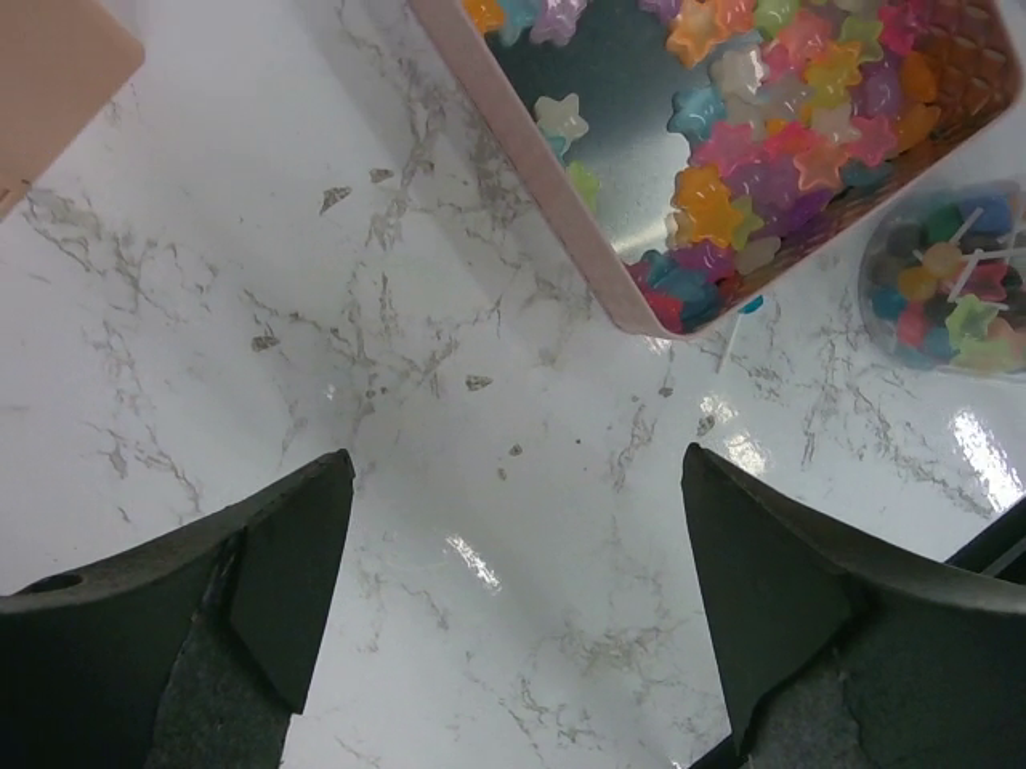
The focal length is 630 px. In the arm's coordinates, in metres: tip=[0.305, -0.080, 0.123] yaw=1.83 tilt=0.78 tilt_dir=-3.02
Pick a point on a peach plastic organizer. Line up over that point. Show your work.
Peach plastic organizer: at (967, 47)
Spot straight below the gripper: (481, 402)
Error right in the picture ≈ 0.189 m
Error up in the picture ≈ 0.138 m
Picture right, in the arm's axes = (cos(yaw), sin(yaw)) = (cos(1.83), sin(1.83)) = (-0.256, 0.967)
Picture up, in the arm's axes = (-sin(yaw), cos(yaw)) = (-0.967, -0.256)
Move = error right × picture right + error up × picture up = 0.189 × (-0.256, 0.967) + 0.138 × (-0.967, -0.256) = (-0.182, 0.147) m
New position = tip + move = (0.305, -0.080) + (-0.182, 0.147) = (0.123, 0.067) m
Length of the move = √((-0.182)² + 0.147²) = 0.234 m
Lined up before the move (within 0.02 m)? 0.234 ≥ 0.02, so no
